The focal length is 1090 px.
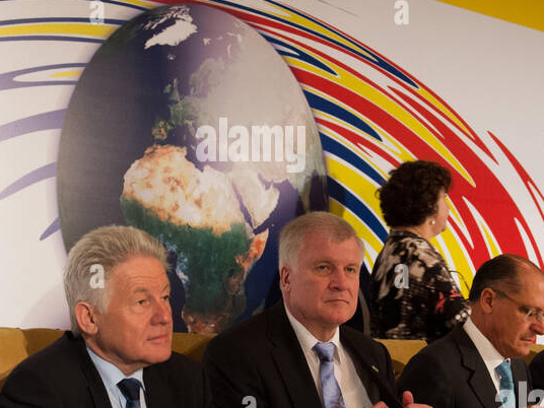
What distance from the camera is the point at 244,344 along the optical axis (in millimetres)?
2667

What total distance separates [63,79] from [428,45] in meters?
1.92

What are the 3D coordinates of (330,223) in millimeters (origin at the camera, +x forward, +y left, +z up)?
(2862, -152, -52)

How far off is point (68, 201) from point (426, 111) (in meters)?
1.89

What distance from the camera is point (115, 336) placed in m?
2.25

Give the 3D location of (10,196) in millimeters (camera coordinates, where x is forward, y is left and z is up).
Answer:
(3416, 822, 24)

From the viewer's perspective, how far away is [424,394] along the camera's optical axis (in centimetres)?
291

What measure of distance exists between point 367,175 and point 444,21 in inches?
36.3

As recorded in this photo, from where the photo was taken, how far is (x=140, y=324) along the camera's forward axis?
2.24 metres

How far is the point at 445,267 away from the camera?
3.91 m

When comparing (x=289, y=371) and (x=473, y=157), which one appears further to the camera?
(x=473, y=157)

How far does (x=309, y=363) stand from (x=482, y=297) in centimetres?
66

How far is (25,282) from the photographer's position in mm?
3441

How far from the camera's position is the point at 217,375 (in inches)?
105

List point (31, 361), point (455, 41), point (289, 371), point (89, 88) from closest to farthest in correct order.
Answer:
point (31, 361), point (289, 371), point (89, 88), point (455, 41)

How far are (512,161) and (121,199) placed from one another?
2.28 metres

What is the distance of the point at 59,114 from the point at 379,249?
5.04 ft

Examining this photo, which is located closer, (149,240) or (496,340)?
(149,240)

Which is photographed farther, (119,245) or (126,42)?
(126,42)

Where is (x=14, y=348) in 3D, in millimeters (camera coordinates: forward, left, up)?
(2438, 577, -324)

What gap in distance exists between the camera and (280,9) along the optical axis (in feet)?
13.9

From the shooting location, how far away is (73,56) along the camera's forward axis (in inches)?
142

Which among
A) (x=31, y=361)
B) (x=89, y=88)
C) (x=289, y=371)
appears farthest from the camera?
(x=89, y=88)
